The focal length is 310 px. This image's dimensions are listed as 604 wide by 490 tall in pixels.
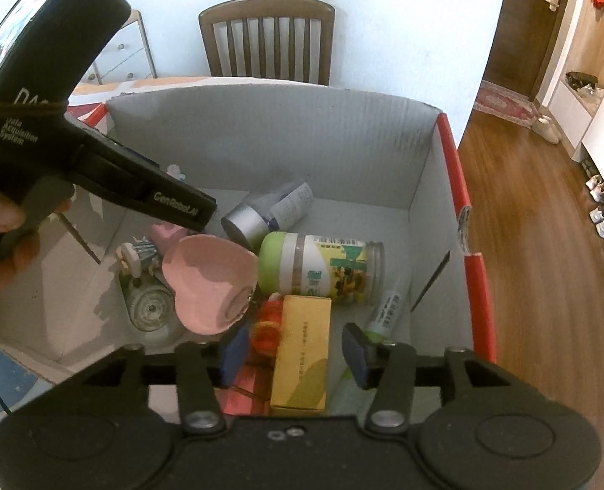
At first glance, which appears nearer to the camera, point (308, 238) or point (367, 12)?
point (308, 238)

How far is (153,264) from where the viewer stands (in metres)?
0.219

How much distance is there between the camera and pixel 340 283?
0.194 m

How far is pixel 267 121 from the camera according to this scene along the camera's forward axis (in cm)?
22.9

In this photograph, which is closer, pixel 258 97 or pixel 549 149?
pixel 258 97

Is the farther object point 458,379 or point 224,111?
point 224,111

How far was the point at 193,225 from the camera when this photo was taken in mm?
164

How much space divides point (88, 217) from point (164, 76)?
1.226 metres

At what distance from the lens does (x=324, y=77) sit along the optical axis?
0.996m

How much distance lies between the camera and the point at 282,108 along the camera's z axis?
219mm

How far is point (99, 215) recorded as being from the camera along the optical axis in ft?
0.782

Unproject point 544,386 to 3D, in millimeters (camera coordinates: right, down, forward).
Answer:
(937, 527, 836)

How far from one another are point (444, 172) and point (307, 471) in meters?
0.174

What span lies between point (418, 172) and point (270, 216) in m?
0.125

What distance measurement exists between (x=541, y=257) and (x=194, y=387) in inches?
62.85

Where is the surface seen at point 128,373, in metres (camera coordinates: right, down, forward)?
(-0.047, 0.034, 0.070)

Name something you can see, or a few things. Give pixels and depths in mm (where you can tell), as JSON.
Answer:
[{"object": "figurine", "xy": [138, 255], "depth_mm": 210}, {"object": "small tube", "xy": [387, 305], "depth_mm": 205}, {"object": "pink heart-shaped dish", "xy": [210, 285], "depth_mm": 215}, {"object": "green-lidded jar", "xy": [320, 266], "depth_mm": 194}, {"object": "yellow carton", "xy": [303, 347], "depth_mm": 175}, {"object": "silver-capped clear bottle", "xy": [269, 215]}]

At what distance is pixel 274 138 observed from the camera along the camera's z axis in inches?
9.47
